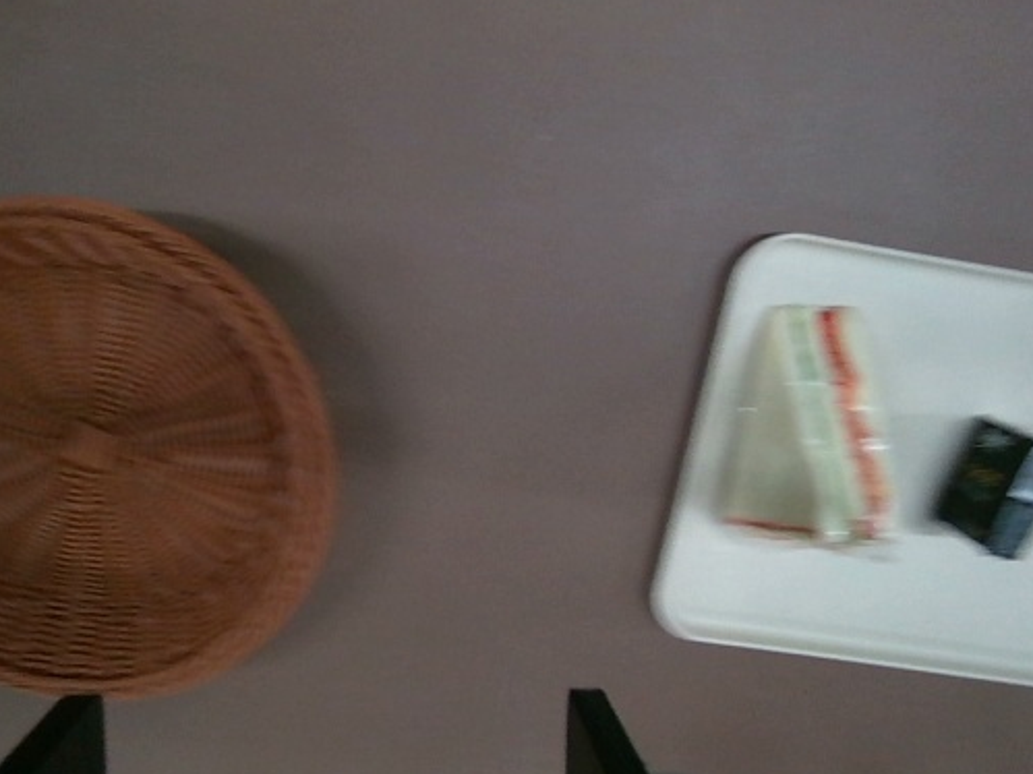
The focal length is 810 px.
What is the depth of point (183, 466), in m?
0.487
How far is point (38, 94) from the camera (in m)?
0.449
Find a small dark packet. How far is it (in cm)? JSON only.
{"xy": [1007, 477], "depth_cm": 46.7}
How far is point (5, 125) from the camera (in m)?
0.452
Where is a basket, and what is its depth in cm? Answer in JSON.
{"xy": [73, 466], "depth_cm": 48.8}
